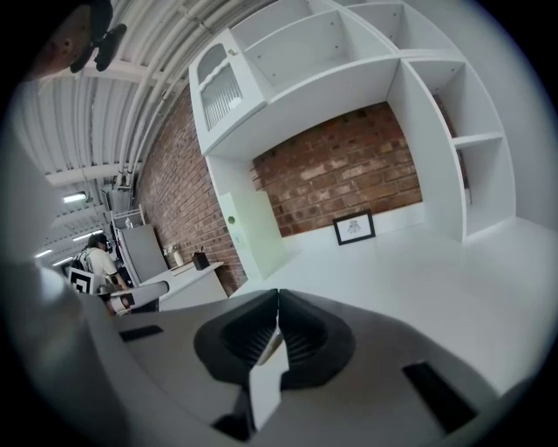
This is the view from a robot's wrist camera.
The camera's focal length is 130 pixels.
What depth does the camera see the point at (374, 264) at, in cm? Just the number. 31
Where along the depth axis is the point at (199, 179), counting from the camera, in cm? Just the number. 92
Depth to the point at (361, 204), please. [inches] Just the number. 21
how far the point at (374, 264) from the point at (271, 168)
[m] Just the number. 0.62
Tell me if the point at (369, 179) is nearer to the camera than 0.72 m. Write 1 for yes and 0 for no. 1
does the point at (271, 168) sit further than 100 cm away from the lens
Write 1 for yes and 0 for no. 0
